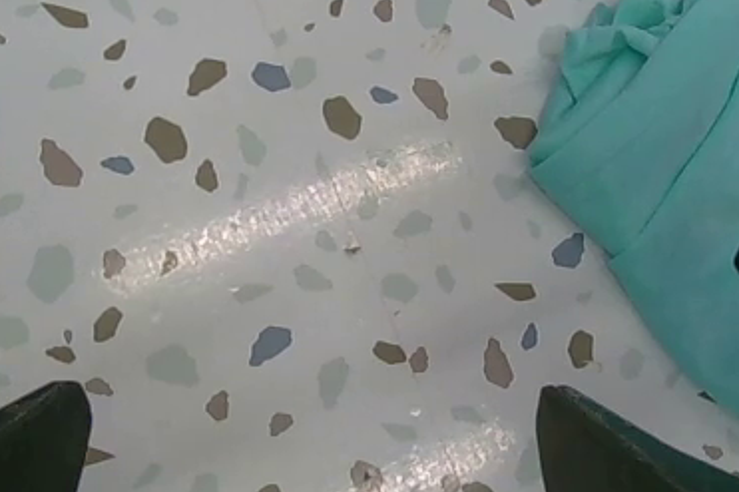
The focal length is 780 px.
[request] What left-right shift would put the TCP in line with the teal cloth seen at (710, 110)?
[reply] The horizontal offset in the image from the tool tip to the teal cloth seen at (710, 110) is 159 mm right.
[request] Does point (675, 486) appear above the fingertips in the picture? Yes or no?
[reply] No.
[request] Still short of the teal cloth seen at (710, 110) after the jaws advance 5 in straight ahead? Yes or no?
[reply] yes
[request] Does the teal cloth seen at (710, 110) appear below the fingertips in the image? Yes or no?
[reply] No.
